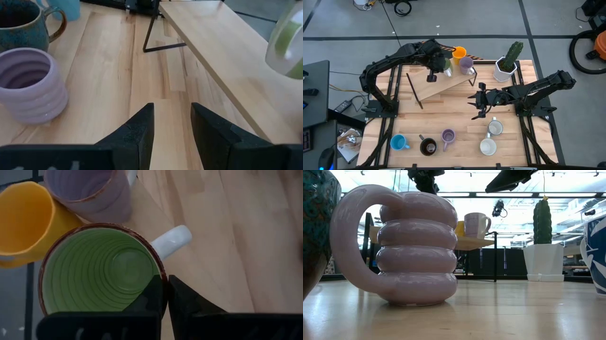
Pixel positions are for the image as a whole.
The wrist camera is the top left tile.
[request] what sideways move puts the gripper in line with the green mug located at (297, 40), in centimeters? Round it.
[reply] right: 16 centimeters
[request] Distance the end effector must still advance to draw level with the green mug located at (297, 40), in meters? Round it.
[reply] ~0.11 meters
